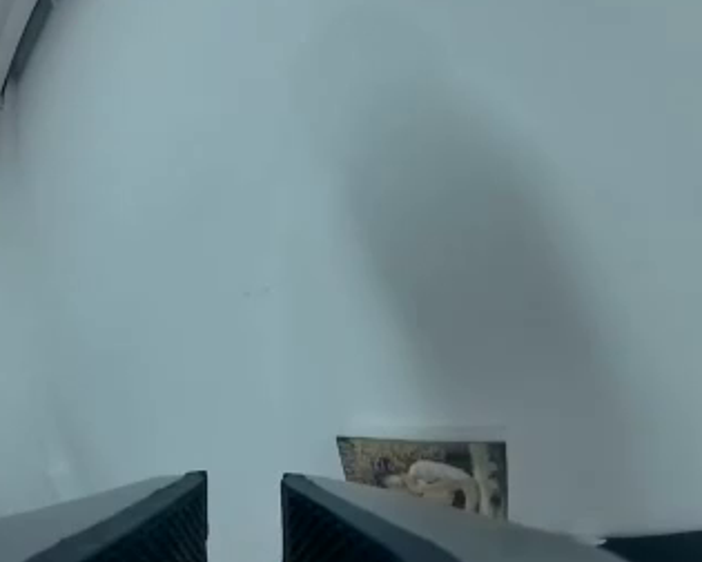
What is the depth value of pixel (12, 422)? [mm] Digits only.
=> 1050
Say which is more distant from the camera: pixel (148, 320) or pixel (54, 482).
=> pixel (54, 482)
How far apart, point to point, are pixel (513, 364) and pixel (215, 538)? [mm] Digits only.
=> 720
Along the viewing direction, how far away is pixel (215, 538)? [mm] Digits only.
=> 598
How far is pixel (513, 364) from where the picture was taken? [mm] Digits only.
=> 380
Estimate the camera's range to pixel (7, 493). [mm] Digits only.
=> 919
